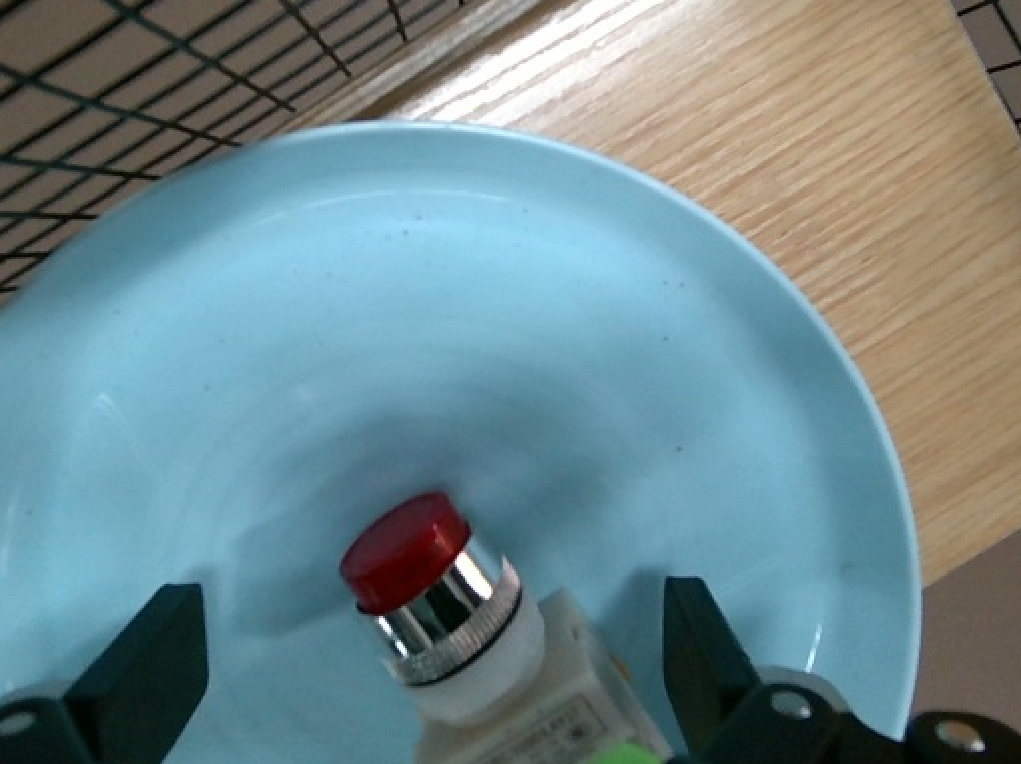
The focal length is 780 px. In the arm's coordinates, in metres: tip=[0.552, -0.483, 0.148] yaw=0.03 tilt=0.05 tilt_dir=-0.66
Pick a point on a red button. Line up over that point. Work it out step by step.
Red button: pixel (442, 606)
Spot straight below the gripper: (438, 597)
Gap right in the image ~ 0.001 m
Gap up in the image ~ 0.015 m
Image right, in the arm's axes = (cos(yaw), sin(yaw)) = (cos(0.03), sin(0.03)) = (1.000, 0.030)
Image up, in the arm's axes = (-sin(yaw), cos(yaw)) = (-0.030, 1.000)
Move = gap right * image right + gap up * image up = 0.001 * (1.000, 0.030) + 0.015 * (-0.030, 1.000) = (0.001, 0.015) m
New position = tip + move = (0.552, -0.483) + (0.001, 0.015) = (0.553, -0.468) m
Distance to move = sqrt(0.001**2 + 0.015**2) = 0.015 m
Lined up before moving (within 0.02 m)? 0.015 < 0.02, so yes
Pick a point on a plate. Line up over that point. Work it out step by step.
Plate: pixel (241, 335)
Spot straight below the gripper: (438, 597)
Gap right in the image ~ -0.036 m
Gap up in the image ~ 0.059 m
Image right, in the arm's axes = (cos(yaw), sin(yaw)) = (cos(0.03), sin(0.03)) = (1.000, 0.030)
Image up, in the arm's axes = (-sin(yaw), cos(yaw)) = (-0.030, 1.000)
Move = gap right * image right + gap up * image up = -0.036 * (1.000, 0.030) + 0.059 * (-0.030, 1.000) = (-0.038, 0.058) m
New position = tip + move = (0.552, -0.483) + (-0.038, 0.058) = (0.514, -0.425) m
Distance to move = sqrt((-0.038)**2 + 0.058**2) = 0.069 m
Lined up before moving (within 0.02 m)? 0.069 >= 0.02, so no
